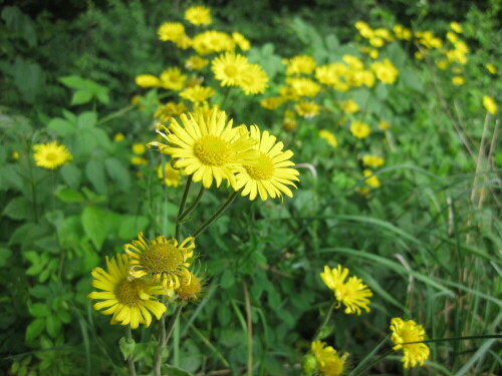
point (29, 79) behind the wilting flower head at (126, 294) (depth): 23.3 centimetres.
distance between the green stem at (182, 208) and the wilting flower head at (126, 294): 4.7 centimetres.
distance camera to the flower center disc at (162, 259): 25.7 centimetres.
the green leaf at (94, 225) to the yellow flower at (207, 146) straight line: 15.2 centimetres.
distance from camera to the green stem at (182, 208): 26.2 centimetres.
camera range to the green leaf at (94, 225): 37.7 centimetres.
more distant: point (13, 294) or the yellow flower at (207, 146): Point (13, 294).
